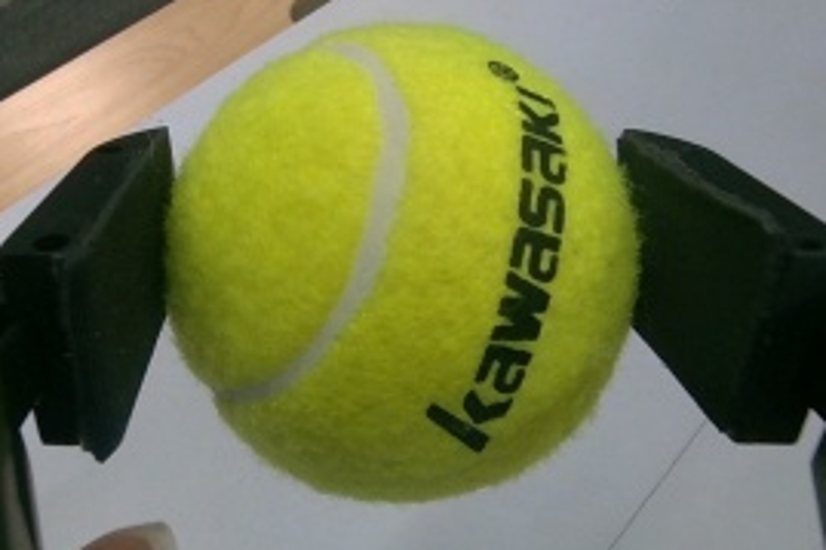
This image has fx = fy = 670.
What does the tennis ball near [400, 265] measure across, in metres? Answer: 0.07
